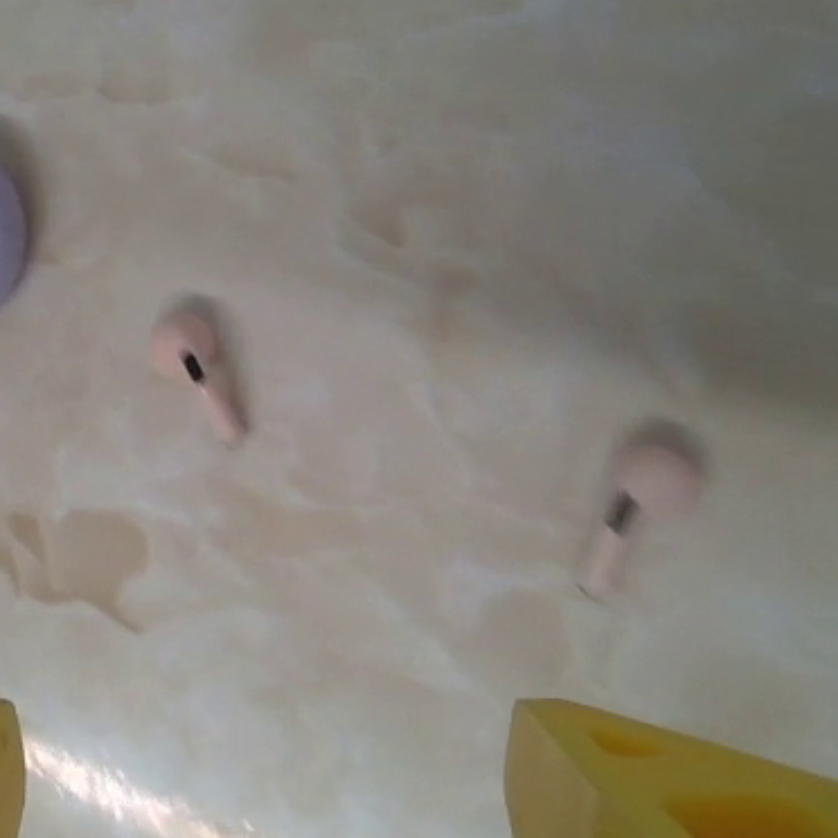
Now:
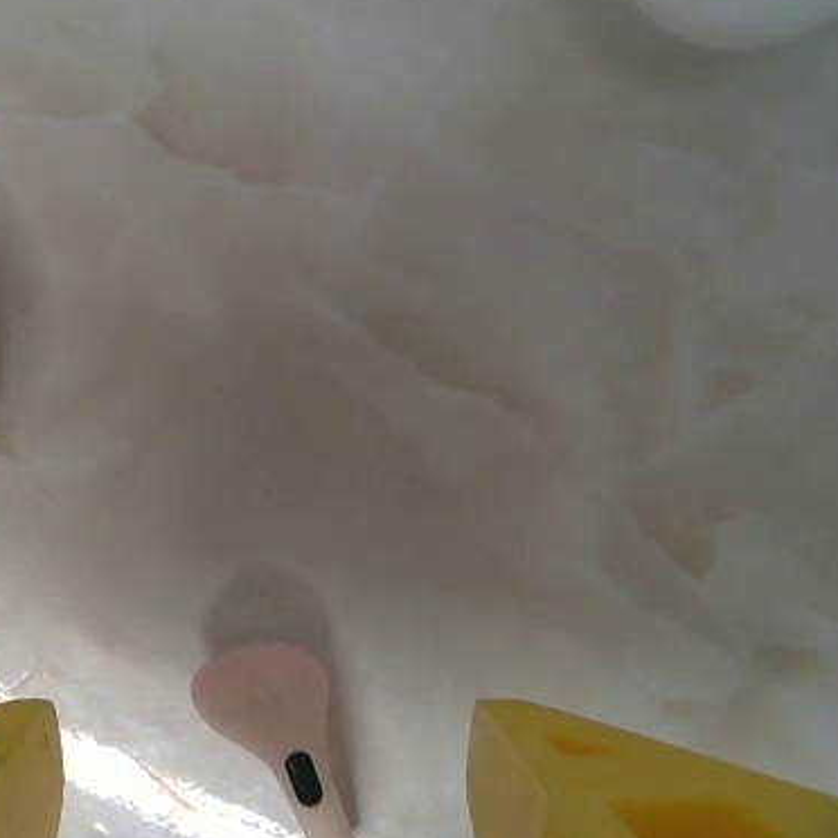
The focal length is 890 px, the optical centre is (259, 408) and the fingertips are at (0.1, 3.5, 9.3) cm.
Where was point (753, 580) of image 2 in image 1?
[427, 241]
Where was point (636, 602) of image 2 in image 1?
[369, 267]
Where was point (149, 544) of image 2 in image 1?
[124, 291]
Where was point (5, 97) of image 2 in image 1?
[40, 95]
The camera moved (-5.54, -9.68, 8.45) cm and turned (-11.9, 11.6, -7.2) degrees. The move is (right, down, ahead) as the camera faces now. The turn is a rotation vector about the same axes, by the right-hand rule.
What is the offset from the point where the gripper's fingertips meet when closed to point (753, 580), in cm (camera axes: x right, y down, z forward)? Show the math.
In image 1: (427, 241)
Lens distortion: small
Corrected for the turn = (427, 241) rotated by (11.9, -11.6, 7.2) degrees = (282, 57)
Shift in y = 57 - 580 = -523 px
Pixels from centre = 57 - 408 = -351 px
Depth = (focal length · move down - pixels from centre · move ahead) / shift = (890 · (-9.68) - (-351) · 8.45) / (-523) = (-8615.2 - (-2965.95)) / (-523) = -5649.25 / (-523) = 10.8 cm
Right of the camera = (x - centre x) · depth / focal length = (753 - 259) · 10.8 / 890 = 6.0 cm
Down from the camera = (y - centre y) · depth / focal length = (580 - 408) · 10.8 / 890 = 2.1 cm
Offset = (right, down, depth) - fingertips = (6.0, 2.1, 10.8) - (0.1, 3.5, 9.3) = (5.9, -1.4, 1.5) cm
Would closing now pinch that exact spot? no
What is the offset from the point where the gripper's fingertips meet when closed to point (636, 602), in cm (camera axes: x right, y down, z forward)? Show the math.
In image 1: (369, 267)
Lens distortion: small
Corrected for the turn = (369, 267) rotated by (11.9, -11.6, 7.2) degrees = (219, 74)
Shift in y = 74 - 602 = -528 px
Pixels from centre = 74 - 408 = -334 px
Depth = (focal length · move down - pixels from centre · move ahead) / shift = (890 · (-9.68) - (-334) · 8.45) / (-528) = (-8615.2 - (-2822.3)) / (-528) = -5792.9 / (-528) = 11.0 cm
Right of the camera = (x - centre x) · depth / focal length = (636 - 259) · 11.0 / 890 = 4.7 cm
Down from the camera = (y - centre y) · depth / focal length = (602 - 408) · 11.0 / 890 = 2.4 cm
Offset = (right, down, depth) - fingertips = (4.7, 2.4, 11.0) - (0.1, 3.5, 9.3) = (4.6, -1.1, 1.7) cm
Would closing now pinch that exact spot? no
